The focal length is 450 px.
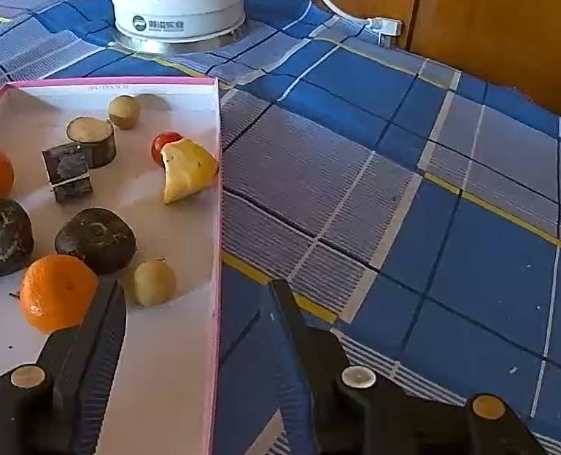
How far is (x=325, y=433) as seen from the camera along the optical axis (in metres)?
0.08

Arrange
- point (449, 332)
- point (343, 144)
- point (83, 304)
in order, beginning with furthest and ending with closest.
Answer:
point (343, 144), point (449, 332), point (83, 304)

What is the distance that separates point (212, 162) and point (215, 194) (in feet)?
0.07

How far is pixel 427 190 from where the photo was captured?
0.33m

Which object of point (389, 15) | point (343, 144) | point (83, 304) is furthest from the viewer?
point (389, 15)

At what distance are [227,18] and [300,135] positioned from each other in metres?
0.18

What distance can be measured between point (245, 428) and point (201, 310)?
2.69 inches

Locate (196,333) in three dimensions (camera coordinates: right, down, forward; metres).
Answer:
(-0.042, 0.056, 0.226)

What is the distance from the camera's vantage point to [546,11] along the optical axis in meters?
0.41

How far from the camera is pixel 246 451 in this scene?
0.19 m

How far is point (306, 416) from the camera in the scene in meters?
0.08

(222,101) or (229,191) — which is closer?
(229,191)

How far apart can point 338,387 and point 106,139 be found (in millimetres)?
261

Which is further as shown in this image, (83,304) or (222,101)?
(222,101)

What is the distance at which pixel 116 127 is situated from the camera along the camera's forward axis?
1.083 feet

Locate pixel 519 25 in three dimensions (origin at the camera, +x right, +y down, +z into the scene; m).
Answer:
(0.292, -0.218, 0.433)

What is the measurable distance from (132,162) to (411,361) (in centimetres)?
22.8

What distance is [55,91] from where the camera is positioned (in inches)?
12.86

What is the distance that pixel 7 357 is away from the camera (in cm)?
19.5

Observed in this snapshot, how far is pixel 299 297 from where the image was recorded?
0.26 meters

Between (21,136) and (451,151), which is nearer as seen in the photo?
(21,136)

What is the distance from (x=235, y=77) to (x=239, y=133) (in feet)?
0.27

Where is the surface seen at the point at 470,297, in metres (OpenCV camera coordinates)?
(0.124, 0.048, 0.272)
